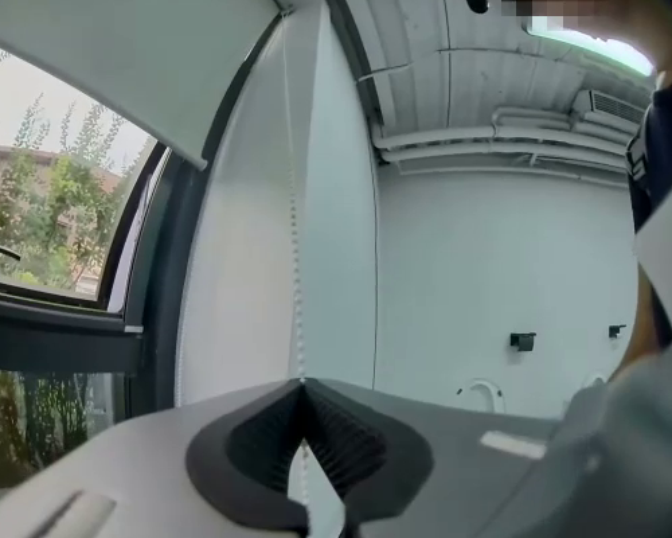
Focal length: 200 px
Compared with pixel column 225, row 390, pixel column 141, row 163 is farther from the lens by 11.0 cm.
Pixel column 235, row 201 sits 28.9 cm from the camera.
Pixel column 446, row 354 and pixel column 135, row 328 differ in depth, and the closer of them is pixel column 135, row 328.
Along the camera's viewing axis, pixel column 157, row 319 is 24.1 cm out.
Pixel column 465, row 199 and pixel column 446, row 354 sit about 130.2 cm from each other.
Pixel column 465, row 199 has a depth from the camera of 165.9 cm.
Pixel column 157, row 319 and pixel column 225, row 390 are 16.3 cm apart.
